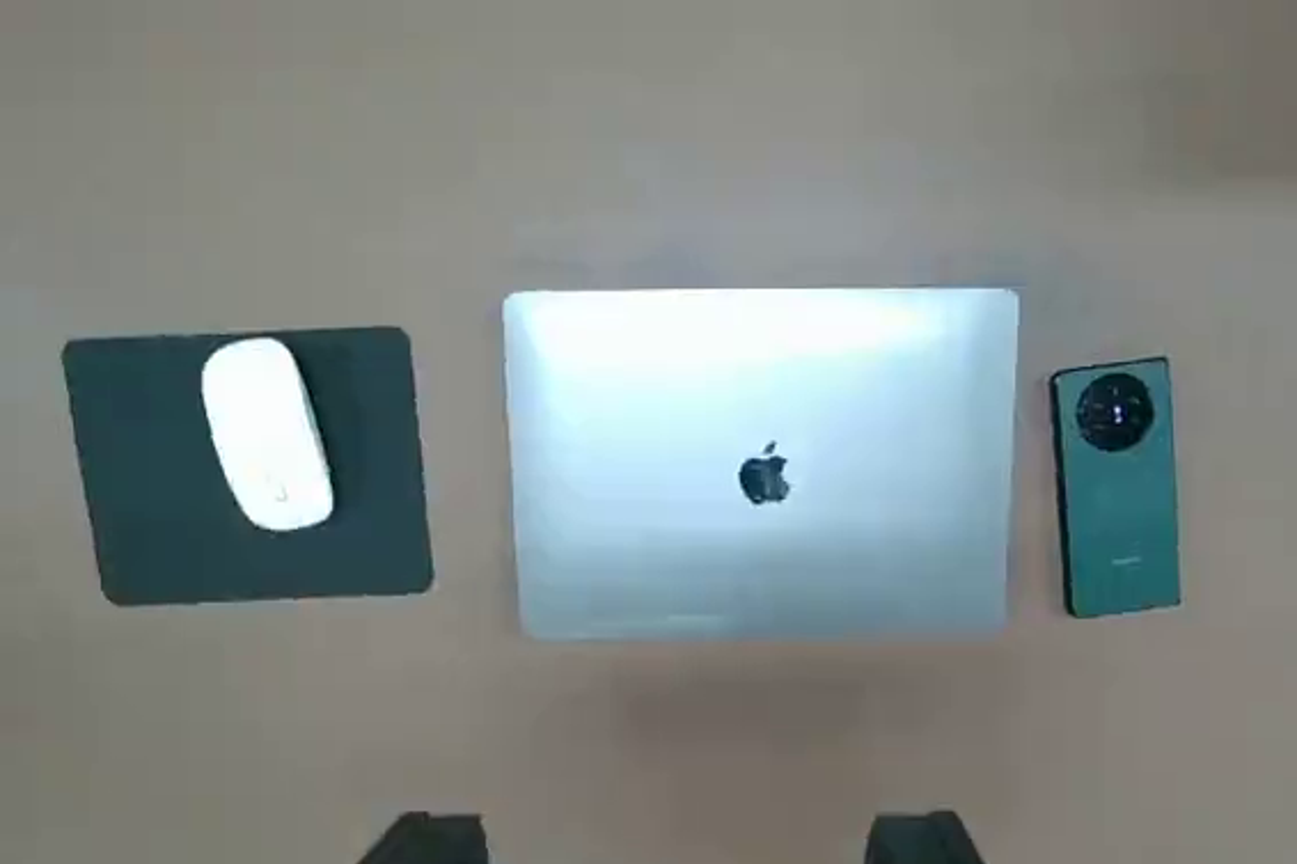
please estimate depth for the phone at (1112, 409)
I'd say 53.9 cm.
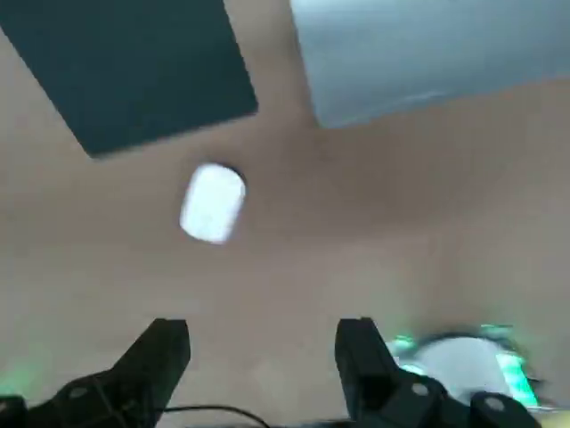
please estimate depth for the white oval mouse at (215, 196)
I'd say 40.5 cm.
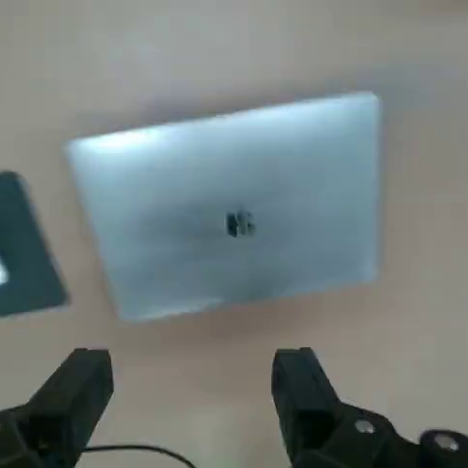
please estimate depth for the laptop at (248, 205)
I'd say 40.2 cm.
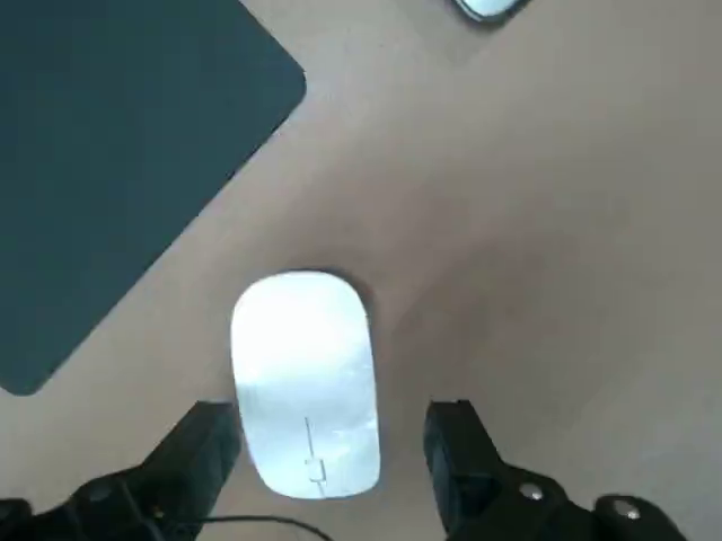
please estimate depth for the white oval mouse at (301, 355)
I'd say 17.6 cm.
